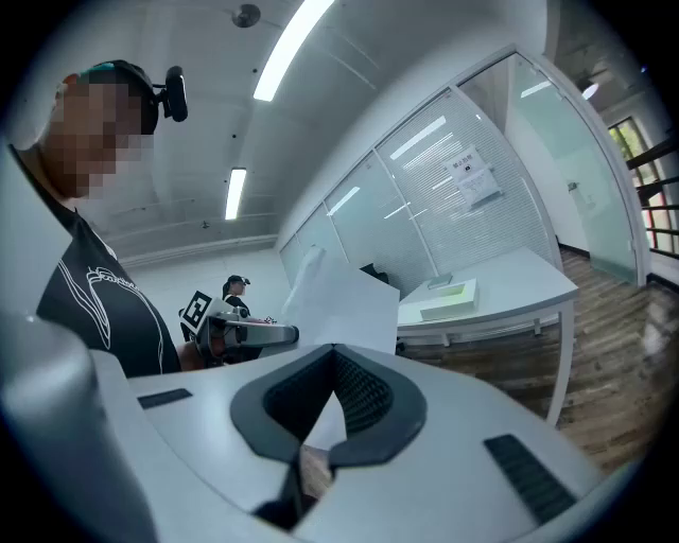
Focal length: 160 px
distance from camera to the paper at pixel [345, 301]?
0.9 feet
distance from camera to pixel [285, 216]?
12.0 feet
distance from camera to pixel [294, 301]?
0.8 feet
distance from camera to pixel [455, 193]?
4.0 feet
